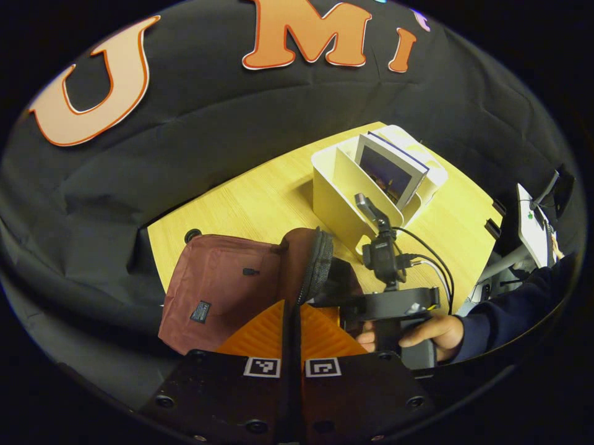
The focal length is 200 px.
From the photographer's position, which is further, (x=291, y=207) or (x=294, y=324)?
(x=291, y=207)

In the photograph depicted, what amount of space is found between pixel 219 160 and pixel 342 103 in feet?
1.547

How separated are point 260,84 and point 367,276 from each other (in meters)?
0.591

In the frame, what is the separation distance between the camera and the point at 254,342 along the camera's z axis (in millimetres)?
81

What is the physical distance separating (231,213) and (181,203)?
0.196 metres

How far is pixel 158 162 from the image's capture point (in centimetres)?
35.6

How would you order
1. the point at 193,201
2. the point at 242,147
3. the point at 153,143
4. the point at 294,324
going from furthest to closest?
1. the point at 193,201
2. the point at 242,147
3. the point at 153,143
4. the point at 294,324

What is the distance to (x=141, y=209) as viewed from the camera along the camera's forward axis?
437 millimetres

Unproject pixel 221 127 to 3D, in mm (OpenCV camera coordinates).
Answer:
(-177, -259, 391)

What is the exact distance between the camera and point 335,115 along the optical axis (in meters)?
0.601

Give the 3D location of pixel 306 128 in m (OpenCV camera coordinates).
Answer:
(0.036, -0.358, 0.591)

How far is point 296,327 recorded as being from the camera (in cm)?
10.0

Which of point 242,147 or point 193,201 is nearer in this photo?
point 242,147

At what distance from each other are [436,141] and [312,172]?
3.733ft

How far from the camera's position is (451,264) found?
45.6cm

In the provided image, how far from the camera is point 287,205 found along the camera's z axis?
594 millimetres

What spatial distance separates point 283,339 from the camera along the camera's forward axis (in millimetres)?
85

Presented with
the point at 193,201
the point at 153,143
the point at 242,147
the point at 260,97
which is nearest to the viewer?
the point at 153,143

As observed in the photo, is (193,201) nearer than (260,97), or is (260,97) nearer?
(260,97)

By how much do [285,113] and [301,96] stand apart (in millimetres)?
76

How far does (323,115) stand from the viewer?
56.9 centimetres

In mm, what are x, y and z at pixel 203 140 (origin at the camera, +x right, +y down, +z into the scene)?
(-221, -224, 392)

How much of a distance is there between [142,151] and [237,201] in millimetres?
353
